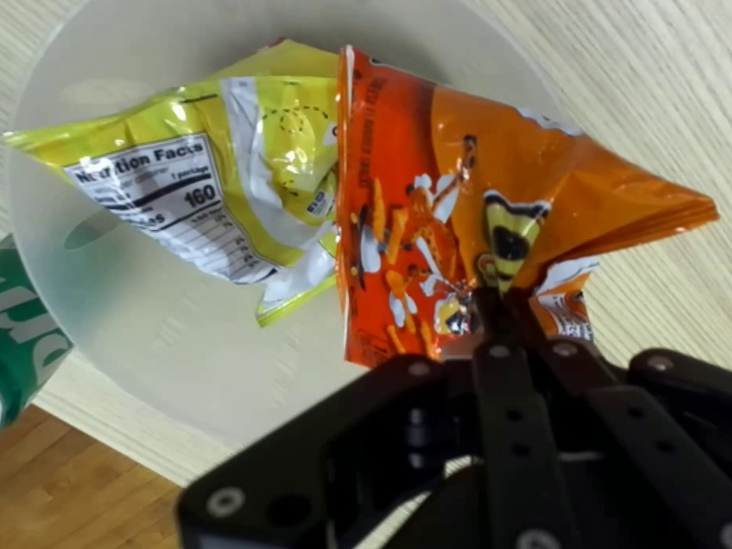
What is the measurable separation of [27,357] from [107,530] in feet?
5.488

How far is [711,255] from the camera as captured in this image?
0.965 ft

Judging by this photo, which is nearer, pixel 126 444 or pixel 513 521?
pixel 513 521

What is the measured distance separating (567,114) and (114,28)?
0.188 meters

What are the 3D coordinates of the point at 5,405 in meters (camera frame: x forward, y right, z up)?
(0.227, -0.136, -0.050)

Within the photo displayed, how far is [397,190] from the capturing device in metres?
0.163

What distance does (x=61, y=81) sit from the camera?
18.6cm

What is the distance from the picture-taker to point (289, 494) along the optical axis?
0.087 meters

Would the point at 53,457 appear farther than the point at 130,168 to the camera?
Yes

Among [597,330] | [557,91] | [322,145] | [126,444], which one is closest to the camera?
[322,145]

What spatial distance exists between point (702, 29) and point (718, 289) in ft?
0.456

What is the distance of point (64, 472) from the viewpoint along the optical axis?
5.023 ft

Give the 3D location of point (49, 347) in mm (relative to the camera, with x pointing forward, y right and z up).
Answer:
(248, -131, -30)

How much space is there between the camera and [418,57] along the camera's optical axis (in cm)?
25.1

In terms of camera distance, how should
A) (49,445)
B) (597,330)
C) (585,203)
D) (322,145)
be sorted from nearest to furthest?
1. (585,203)
2. (322,145)
3. (597,330)
4. (49,445)

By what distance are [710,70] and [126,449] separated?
39.7 cm

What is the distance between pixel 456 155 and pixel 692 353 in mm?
252

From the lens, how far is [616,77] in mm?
250

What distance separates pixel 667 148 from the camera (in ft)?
0.871

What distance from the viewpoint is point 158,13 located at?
0.681ft

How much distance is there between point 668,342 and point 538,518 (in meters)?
0.294

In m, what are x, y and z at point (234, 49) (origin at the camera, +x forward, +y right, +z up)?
(0.253, -0.057, 0.098)

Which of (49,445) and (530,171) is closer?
(530,171)
